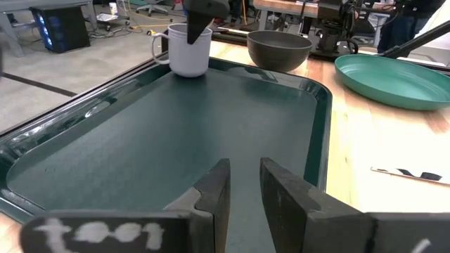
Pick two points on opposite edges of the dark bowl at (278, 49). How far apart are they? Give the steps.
Real span: about 13.7 cm
Opposite edges: (248, 46), (307, 56)
Apparent span = sqrt((307 - 248)^2 + (56 - 46)^2) = 60 px
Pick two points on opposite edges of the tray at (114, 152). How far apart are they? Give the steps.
Real span: about 37.6 cm
Opposite edges: (19, 126), (325, 170)
Apparent span = sqrt((325 - 19)^2 + (170 - 126)^2) = 309 px
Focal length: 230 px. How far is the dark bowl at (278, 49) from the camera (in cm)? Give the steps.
Depth = focal length * real span / apparent span = 230 * 13.7 / 60 = 52.5 cm
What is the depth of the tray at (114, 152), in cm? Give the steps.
Depth = focal length * real span / apparent span = 230 * 37.6 / 309 = 28.0 cm
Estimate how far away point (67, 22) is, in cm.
267.9
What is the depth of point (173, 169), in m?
0.27
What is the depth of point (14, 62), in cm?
239.1
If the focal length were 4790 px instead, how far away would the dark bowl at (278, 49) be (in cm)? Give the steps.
Depth = focal length * real span / apparent span = 4790 * 13.7 / 60 = 1093.7 cm
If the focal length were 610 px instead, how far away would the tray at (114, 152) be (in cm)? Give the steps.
Depth = focal length * real span / apparent span = 610 * 37.6 / 309 = 74.2 cm
